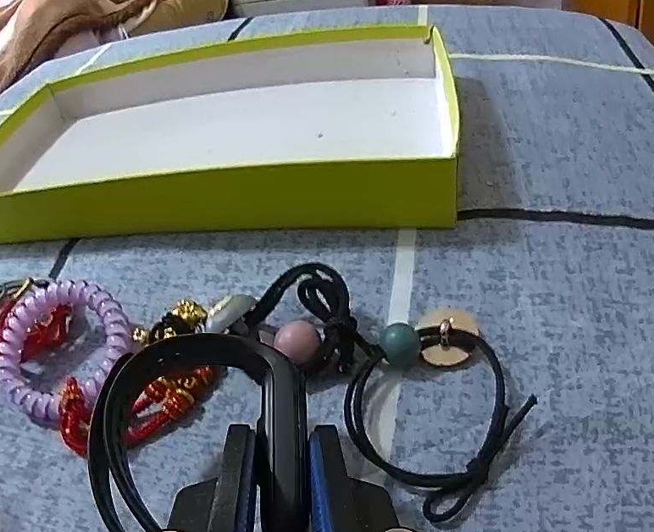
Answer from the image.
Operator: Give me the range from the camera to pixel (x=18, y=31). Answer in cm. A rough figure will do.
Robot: 78 centimeters
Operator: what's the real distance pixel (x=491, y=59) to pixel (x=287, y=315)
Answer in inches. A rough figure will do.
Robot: 9 inches
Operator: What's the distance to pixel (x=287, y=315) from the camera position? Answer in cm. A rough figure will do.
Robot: 18 centimeters
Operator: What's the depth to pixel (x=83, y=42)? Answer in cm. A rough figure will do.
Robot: 82 centimeters
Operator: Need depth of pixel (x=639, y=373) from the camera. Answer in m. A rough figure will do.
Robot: 0.14 meters
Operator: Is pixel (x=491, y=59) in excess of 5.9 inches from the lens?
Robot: yep
